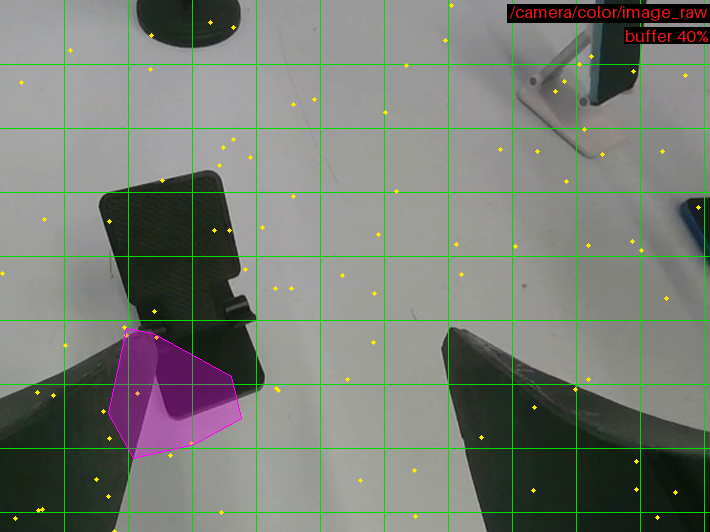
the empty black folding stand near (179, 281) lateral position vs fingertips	left 7.2 centimetres
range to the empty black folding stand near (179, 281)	29.7 centimetres
